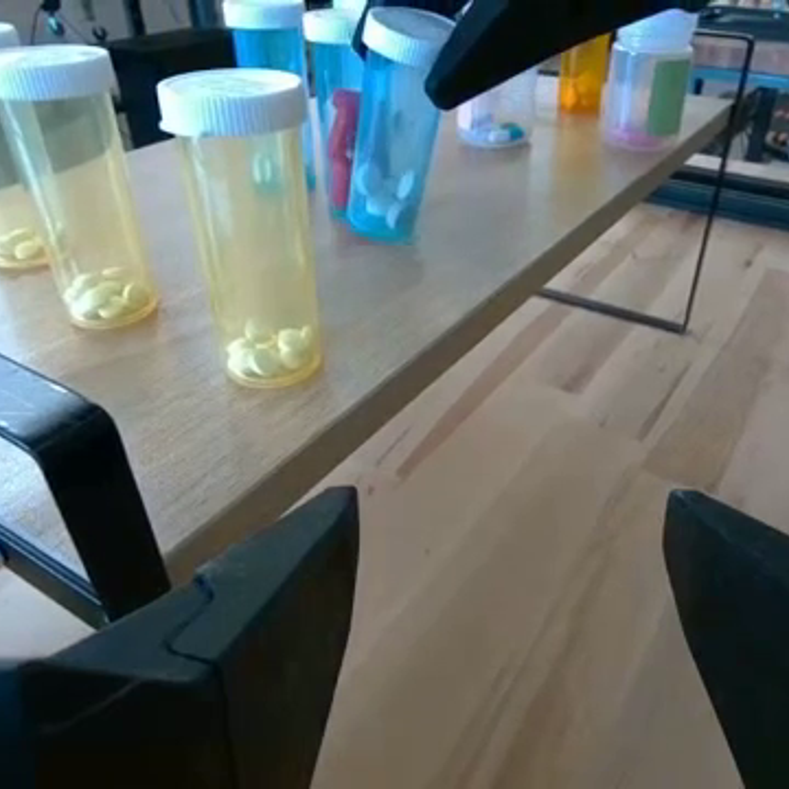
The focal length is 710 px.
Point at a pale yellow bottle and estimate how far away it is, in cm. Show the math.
Location: (44, 84)
Opposite edges: (39, 47), (95, 326)
Size in the image = sqrt((95 - 39)**2 + (326 - 47)**2) = 285 px
Real size ~ 6.4 cm
Distance = focal length * real size / size in the image = 710 * 6.4 / 285 = 15.9 cm
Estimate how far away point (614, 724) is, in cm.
25.0
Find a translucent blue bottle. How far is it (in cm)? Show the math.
Location: (380, 185)
Opposite edges: (360, 119), (436, 130)
Size in the image = sqrt((436 - 360)**2 + (130 - 119)**2) = 77 px
Real size ~ 2.2 cm
Distance = focal length * real size / size in the image = 710 * 2.2 / 77 = 20.3 cm
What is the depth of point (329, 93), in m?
0.226
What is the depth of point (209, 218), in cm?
13.9
